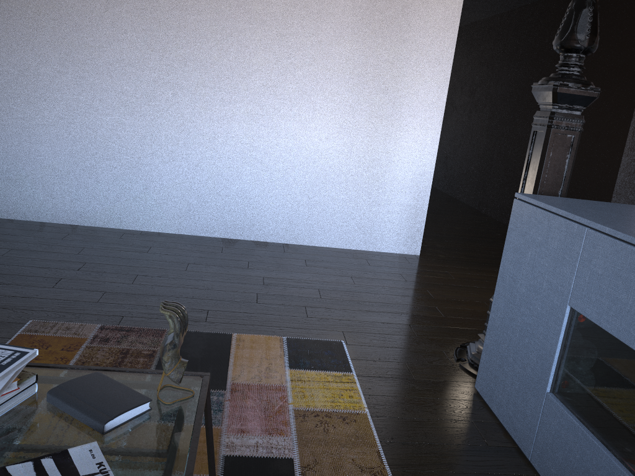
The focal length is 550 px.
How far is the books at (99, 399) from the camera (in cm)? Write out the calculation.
Edge pixels: (46, 396), (151, 400)
Actual size ≈ 22.2 cm
Size in pixels = √((151 − 46)² + (400 − 396)²) = 105 px
Distance from the camera = focal length × actual size ÷ size in pixels = 550 × 22.2 ÷ 105 = 116.3 cm
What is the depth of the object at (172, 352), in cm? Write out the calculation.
Edge pixels: (176, 302), (172, 404)
Actual size ≈ 22.6 cm
Size in pixels = √((176 − 172)² + (404 − 302)²) = 102 px
Distance from the camera = focal length × actual size ÷ size in pixels = 550 × 22.6 ÷ 102 = 121.9 cm
